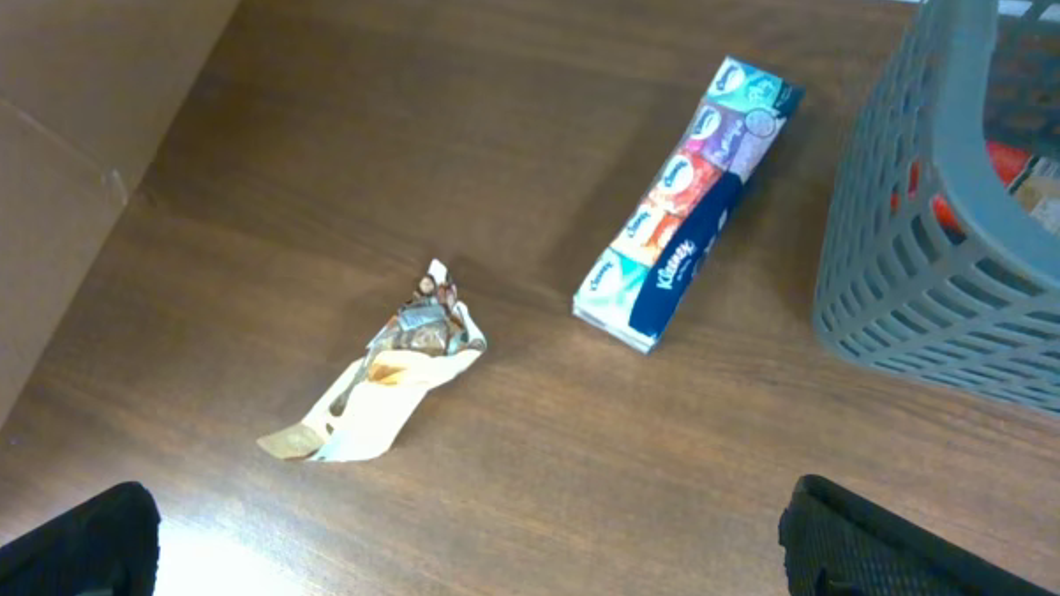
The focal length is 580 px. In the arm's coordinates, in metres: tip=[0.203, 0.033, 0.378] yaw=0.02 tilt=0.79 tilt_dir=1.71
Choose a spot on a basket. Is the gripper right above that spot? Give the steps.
Basket: pixel (937, 298)
Where the gripper would land: (552, 507)
Offset right in the picture ≈ 0.200 m
Offset up in the picture ≈ 0.100 m
Picture right, in the arm's axes = (cos(yaw), sin(yaw)) = (cos(0.02), sin(0.02)) = (1.000, 0.020)
Picture up, in the arm's axes = (-sin(yaw), cos(yaw)) = (-0.020, 1.000)
Move = offset right · picture right + offset up · picture up = 0.200 · (1.000, 0.020) + 0.100 · (-0.020, 1.000) = (0.198, 0.104) m
Target = tip + move = (0.203, 0.033) + (0.198, 0.104) = (0.401, 0.137) m
Length of the move = √(0.198² + 0.104²) = 0.224 m
Lined up (within 0.02 m)? 0.224 ≥ 0.02, so no
